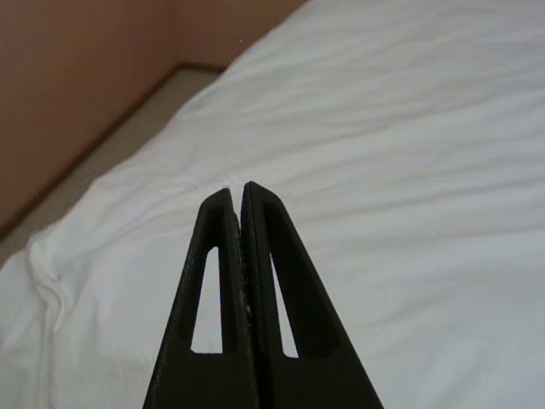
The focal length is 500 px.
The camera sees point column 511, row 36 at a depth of 46.1 inches.
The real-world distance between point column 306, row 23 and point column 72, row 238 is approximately 34.3 inches.
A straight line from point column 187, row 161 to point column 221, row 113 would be 6.5 inches long.
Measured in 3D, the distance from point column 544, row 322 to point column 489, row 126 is 15.1 inches.
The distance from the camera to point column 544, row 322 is 18.7 inches.
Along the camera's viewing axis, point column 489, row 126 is 30.8 inches out.
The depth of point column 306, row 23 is 47.3 inches.
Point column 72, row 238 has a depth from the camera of 20.7 inches.
